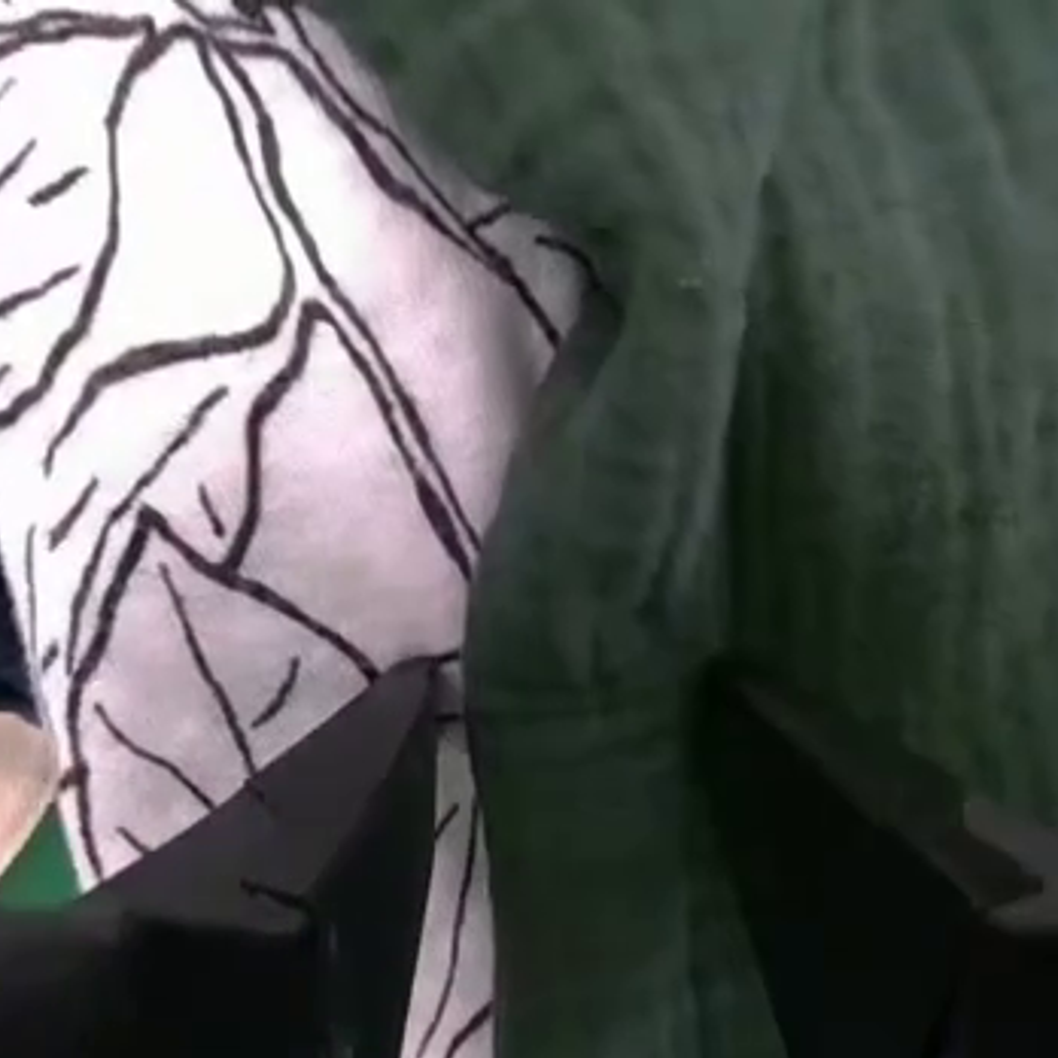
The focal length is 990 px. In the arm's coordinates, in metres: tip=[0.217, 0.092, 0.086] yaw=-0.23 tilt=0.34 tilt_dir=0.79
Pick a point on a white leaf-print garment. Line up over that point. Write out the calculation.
White leaf-print garment: pixel (214, 399)
Going straight down, the gripper lands at: (573, 715)
Gap right in the image ≈ -0.038 m
Gap up in the image ≈ 0.033 m
Image right, in the arm's axes = (cos(yaw), sin(yaw)) = (cos(-0.23), sin(-0.23)) = (0.974, -0.228)
Image up, in the arm's axes = (-sin(yaw), cos(yaw)) = (0.228, 0.974)
Move = gap right × image right + gap up × image up = -0.038 × (0.974, -0.228) + 0.033 × (0.228, 0.974) = (-0.029, 0.041) m
Goal = tip + move = (0.217, 0.092) + (-0.029, 0.041) = (0.188, 0.133) m
Distance to move = √((-0.029)² + 0.041²) = 0.050 m
Already lined up (within 0.02 m)? 0.050 ≥ 0.02, so no
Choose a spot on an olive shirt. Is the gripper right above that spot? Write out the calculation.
Olive shirt: pixel (591, 612)
Going straight down, the gripper lands at: (573, 715)
Gap right in the image ≈ -0.002 m
Gap up in the image ≈ 0.013 m
Image right, in the arm's axes = (cos(yaw), sin(yaw)) = (cos(-0.23), sin(-0.23)) = (0.974, -0.228)
Image up, in the arm's axes = (-sin(yaw), cos(yaw)) = (0.228, 0.974)
Move = gap right × image right + gap up × image up = -0.002 × (0.974, -0.228) + 0.013 × (0.228, 0.974) = (0.001, 0.013) m
Goal = tip + move = (0.217, 0.092) + (0.001, 0.013) = (0.218, 0.105) m
Distance to move = √(0.001² + 0.013²) = 0.013 m
Lined up (within 0.02 m)? 0.013 < 0.02, so yes
